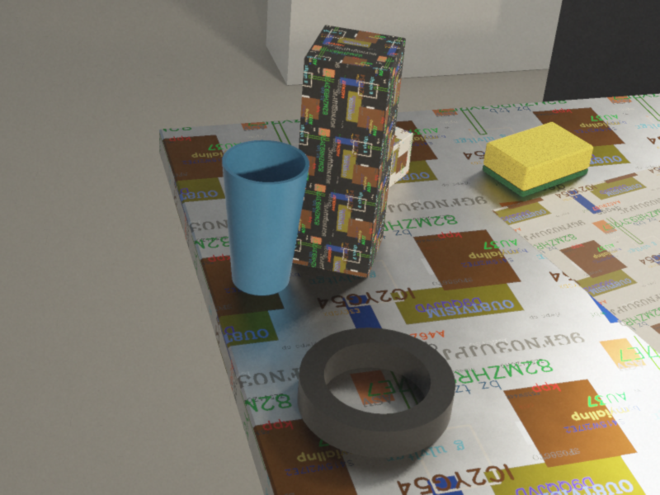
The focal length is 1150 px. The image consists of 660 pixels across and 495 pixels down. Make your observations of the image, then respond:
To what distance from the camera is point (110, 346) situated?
2266 millimetres

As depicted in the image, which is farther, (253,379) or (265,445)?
(253,379)

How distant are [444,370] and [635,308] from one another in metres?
0.210

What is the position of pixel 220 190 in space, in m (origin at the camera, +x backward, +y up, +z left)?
(-1.050, 0.052, 0.100)

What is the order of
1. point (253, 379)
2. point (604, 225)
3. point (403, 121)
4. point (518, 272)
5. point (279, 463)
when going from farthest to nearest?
point (403, 121) → point (604, 225) → point (518, 272) → point (253, 379) → point (279, 463)

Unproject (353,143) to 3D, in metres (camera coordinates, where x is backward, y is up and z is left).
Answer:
(-0.887, 0.080, -0.018)

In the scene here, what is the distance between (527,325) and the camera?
3.007 feet

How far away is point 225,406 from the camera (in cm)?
214.7

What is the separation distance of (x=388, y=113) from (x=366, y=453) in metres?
0.262

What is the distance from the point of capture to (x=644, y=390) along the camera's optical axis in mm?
861

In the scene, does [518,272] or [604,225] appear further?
[604,225]

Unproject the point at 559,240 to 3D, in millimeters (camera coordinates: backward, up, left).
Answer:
(-1021, 6, -204)

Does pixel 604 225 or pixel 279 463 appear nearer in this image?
pixel 279 463

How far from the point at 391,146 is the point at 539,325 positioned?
0.614ft

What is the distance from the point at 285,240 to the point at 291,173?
55mm

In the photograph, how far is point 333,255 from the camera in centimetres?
94.9

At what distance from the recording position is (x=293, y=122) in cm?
116.6

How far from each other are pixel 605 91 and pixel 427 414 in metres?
1.602

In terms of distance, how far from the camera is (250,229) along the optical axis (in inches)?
34.78

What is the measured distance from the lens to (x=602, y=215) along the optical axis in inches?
41.74

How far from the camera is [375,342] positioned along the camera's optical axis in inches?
33.35

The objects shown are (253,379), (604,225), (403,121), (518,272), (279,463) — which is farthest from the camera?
(403,121)

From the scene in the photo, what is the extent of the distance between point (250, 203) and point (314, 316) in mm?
107
